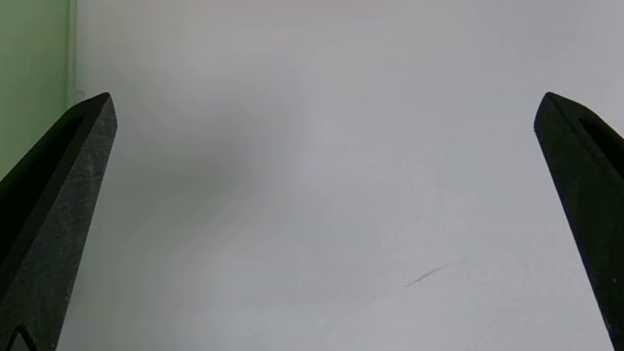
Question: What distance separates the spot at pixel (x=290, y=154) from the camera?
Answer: 0.334 m

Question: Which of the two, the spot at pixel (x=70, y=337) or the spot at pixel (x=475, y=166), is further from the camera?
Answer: the spot at pixel (x=475, y=166)

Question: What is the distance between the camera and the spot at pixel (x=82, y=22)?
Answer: 0.331 m

